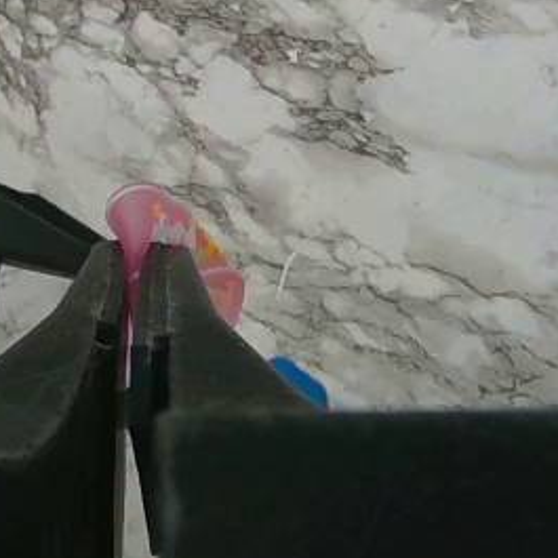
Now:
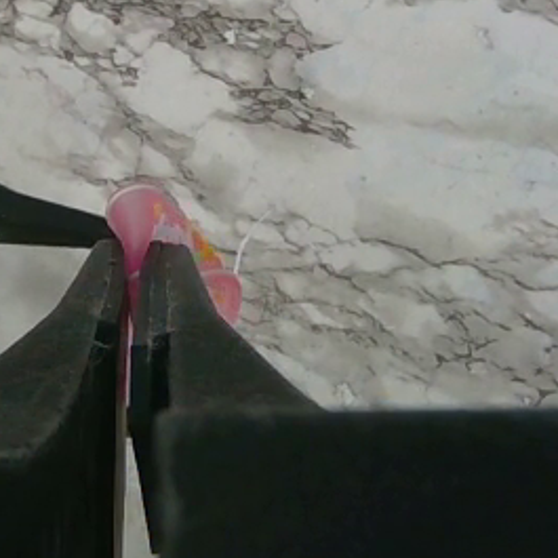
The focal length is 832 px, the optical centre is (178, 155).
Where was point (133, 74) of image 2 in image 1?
[194, 85]
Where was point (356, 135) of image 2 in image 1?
[413, 161]
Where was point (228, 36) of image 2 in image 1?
[291, 55]
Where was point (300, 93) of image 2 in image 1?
[358, 115]
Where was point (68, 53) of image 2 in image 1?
[130, 60]
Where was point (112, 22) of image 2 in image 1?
[177, 32]
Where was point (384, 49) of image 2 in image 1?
[446, 79]
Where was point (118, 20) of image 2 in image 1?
[183, 31]
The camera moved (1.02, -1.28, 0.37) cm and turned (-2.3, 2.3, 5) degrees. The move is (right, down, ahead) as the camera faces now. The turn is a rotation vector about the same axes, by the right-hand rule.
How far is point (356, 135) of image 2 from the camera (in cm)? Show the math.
Same point in image 1: (413, 161)
Lens distortion: small
With the camera's turn undone = (413, 161) rotated by (2.3, -2.3, -5) degrees = (376, 109)
Shift in y = 109 - 135 = -26 px
Pixels from centre = 109 - 155 = -46 px
Depth = (focal length * move down - pixels from centre * move ahead) / shift = (832 * (-1.28) - (-46) * 0.37) / (-26) = (-1064.96 - (-17.02)) / (-26) = -1047.94 / (-26) = 40.3 cm
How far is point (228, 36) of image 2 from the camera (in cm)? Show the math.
Same point in image 1: (291, 55)
Lens distortion: small
With the camera's turn undone = (291, 55) rotated by (2.3, -2.3, -5) degrees = (247, 13)
Shift in y = 13 - 36 = -23 px
Pixels from centre = 13 - 155 = -142 px
Depth = (focal length * move down - pixels from centre * move ahead) / shift = (832 * (-1.28) - (-142) * 0.37) / (-23) = (-1064.96 - (-52.54)) / (-23) = -1012.42 / (-23) = 44.0 cm
